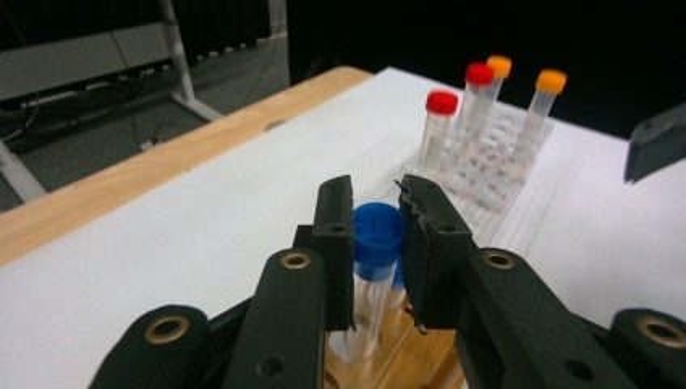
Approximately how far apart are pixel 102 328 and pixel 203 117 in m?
1.584

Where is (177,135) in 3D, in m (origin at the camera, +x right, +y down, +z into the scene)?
(-0.737, -0.265, 1.556)

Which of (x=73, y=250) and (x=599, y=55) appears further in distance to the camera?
(x=599, y=55)

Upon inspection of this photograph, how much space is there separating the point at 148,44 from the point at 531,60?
1511 millimetres

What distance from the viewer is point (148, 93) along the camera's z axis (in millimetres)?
1855

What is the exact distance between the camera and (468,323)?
0.238ft

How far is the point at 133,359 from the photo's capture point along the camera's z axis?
0.051 m

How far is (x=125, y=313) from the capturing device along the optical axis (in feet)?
0.791

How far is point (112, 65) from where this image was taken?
1467 millimetres

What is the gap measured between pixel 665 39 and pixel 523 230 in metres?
0.626

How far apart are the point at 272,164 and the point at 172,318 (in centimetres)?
32.9

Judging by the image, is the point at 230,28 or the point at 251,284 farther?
the point at 230,28

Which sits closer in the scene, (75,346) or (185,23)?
(75,346)

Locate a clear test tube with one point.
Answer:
[376,235]

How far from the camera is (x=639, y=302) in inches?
10.56

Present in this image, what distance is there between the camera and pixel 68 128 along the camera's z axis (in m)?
1.556

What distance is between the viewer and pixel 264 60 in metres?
2.318

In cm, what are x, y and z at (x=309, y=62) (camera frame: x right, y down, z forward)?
(-13.9, -55.5, 146.9)
